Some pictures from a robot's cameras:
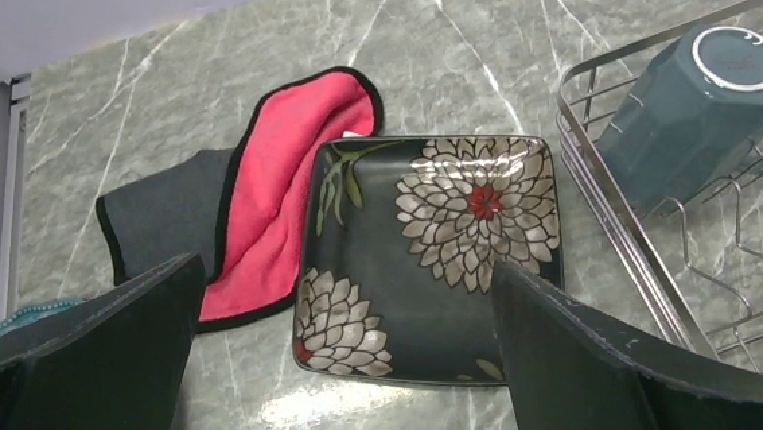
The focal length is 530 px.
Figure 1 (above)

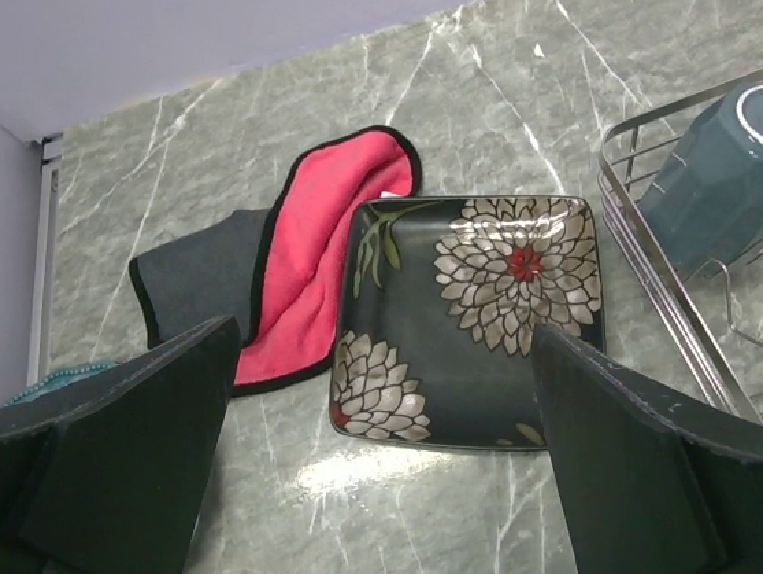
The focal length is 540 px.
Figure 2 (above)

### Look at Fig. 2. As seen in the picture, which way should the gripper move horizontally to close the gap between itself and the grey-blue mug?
Right.

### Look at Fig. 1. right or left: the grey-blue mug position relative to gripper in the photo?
Right.

